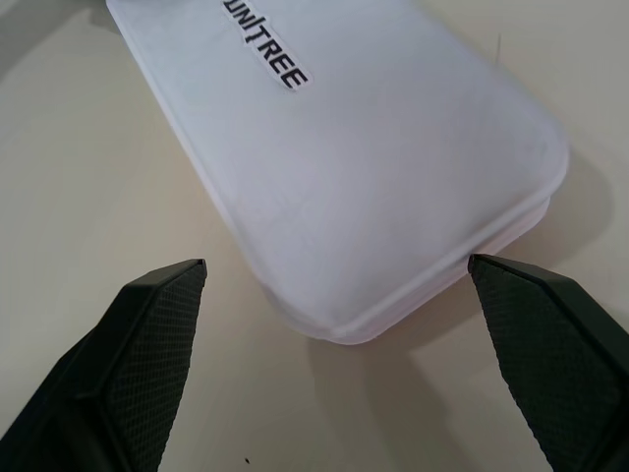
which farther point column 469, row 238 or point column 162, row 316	point column 469, row 238
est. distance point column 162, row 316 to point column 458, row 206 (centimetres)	7.3
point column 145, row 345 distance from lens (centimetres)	6.6
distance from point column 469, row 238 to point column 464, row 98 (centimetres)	4.3
